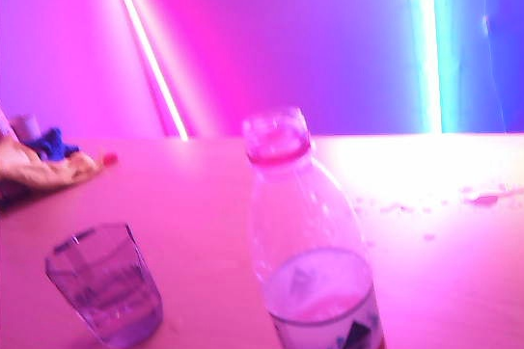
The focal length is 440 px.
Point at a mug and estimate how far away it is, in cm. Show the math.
Location: (105, 284)
Opposite edges: (79, 232), (132, 345)
Size in pixels = sqrt((132 - 79)^2 + (345 - 232)^2) = 125 px
Physical size ≈ 12.3 cm
Depth = focal length * physical size / size in pixels = 440 * 12.3 / 125 = 43.3 cm
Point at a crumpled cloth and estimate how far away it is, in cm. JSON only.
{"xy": [33, 160], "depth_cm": 92.5}
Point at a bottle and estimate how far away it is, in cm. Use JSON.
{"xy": [322, 302], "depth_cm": 22.8}
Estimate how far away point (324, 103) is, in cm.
207.7
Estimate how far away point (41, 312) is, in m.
0.53
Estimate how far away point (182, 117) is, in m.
2.48
